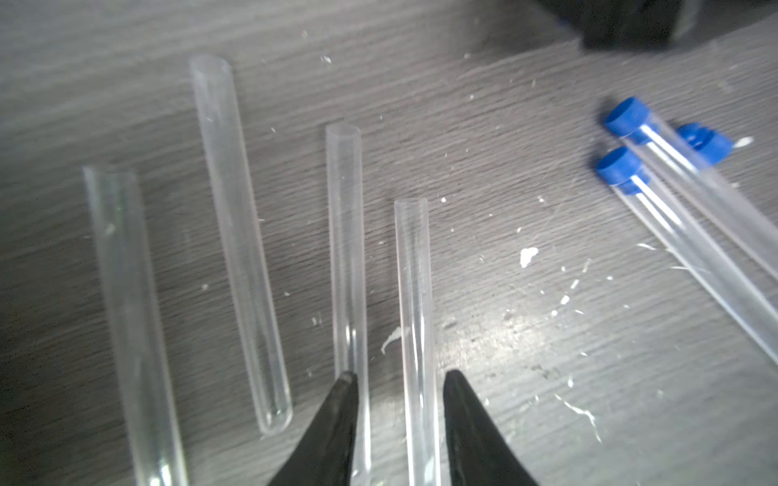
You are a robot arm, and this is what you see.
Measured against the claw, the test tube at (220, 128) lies left.
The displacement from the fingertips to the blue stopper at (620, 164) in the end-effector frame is 4.2 in to the right, 2.3 in up and 2.6 in forward.
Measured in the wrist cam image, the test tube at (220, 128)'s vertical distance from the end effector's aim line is 2.9 in up.
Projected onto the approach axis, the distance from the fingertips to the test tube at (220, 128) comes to 2.7 in.
